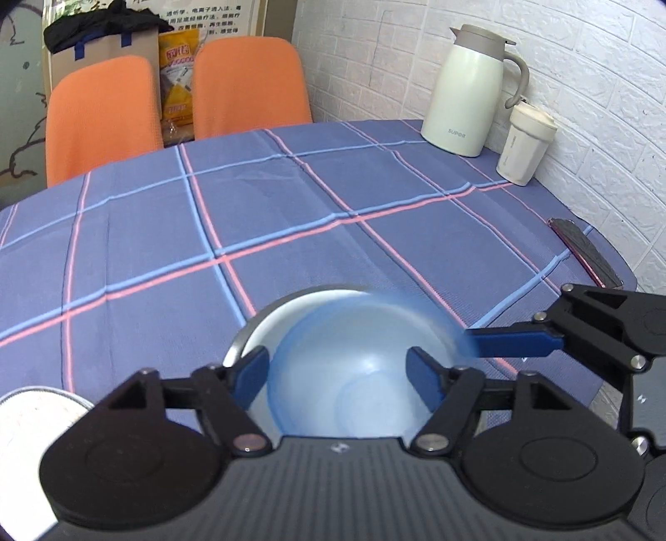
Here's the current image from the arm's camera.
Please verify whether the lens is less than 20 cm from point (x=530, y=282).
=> no
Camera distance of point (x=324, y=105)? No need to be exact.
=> I'd say 103 cm.
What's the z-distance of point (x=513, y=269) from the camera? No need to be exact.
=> It's 31 cm away.
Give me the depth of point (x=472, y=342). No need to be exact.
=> Depth: 15 cm.
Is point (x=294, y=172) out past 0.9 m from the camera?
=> no
